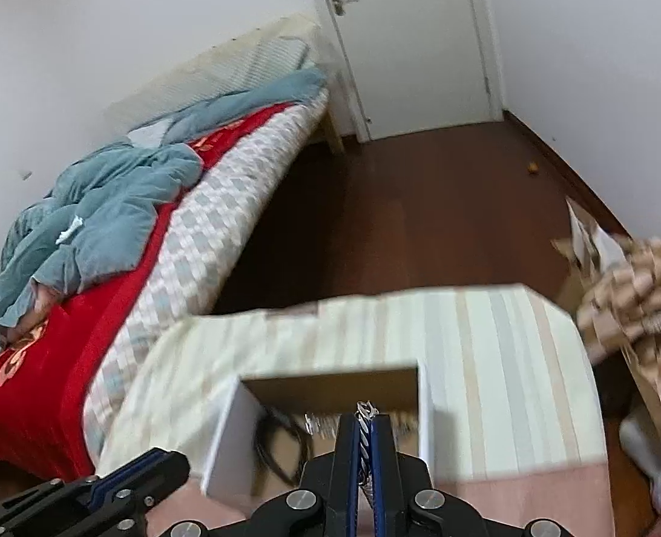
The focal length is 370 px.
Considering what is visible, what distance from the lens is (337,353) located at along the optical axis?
0.41 m

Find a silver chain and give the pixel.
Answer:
[365,433]

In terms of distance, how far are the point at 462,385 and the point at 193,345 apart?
1.234 feet

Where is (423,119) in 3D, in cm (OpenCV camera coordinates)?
(55.8, -95.8, 218.2)

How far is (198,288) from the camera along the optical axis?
67.4 cm

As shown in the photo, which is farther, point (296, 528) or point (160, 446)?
point (160, 446)

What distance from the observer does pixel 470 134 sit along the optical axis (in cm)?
199.3

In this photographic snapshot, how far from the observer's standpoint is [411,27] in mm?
1800

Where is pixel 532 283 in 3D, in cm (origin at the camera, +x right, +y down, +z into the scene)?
(60.0, 2.9, 100.2)

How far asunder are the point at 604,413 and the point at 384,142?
6.412 feet

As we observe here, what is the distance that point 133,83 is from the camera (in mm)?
2064

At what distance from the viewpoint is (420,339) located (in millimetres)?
392

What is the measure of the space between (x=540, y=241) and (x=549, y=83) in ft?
2.47

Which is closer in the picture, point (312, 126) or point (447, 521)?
point (447, 521)

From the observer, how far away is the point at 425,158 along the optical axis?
187.0cm

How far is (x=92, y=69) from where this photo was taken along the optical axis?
1.98 m

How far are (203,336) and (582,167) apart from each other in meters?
1.43

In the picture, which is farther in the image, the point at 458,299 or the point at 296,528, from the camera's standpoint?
the point at 458,299
